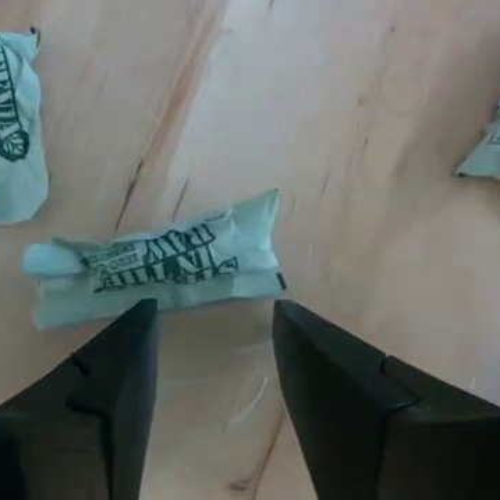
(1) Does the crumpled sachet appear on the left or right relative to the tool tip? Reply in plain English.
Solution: To reach the crumpled sachet, the hand has to go left.
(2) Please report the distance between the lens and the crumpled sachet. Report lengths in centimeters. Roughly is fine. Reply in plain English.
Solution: Seen from the camera, the crumpled sachet lies at a depth of 10 centimetres.
